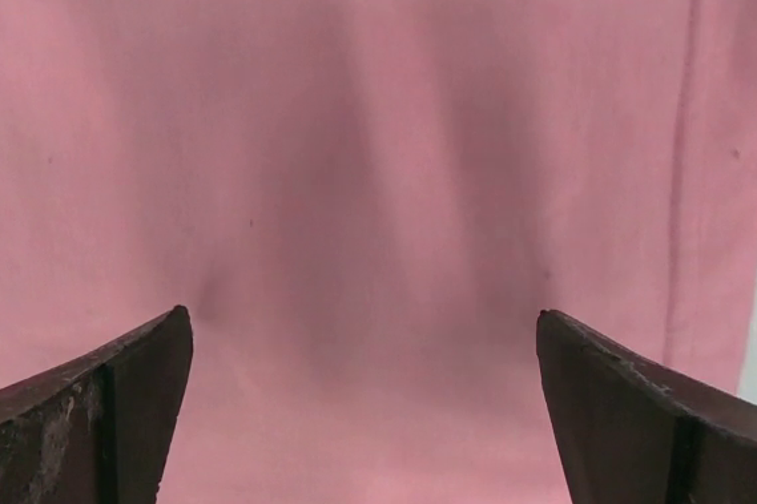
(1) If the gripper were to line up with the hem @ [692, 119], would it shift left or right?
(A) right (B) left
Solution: (A) right
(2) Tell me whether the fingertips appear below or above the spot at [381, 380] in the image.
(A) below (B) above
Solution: (B) above
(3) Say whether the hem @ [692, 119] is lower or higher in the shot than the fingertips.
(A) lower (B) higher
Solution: (B) higher
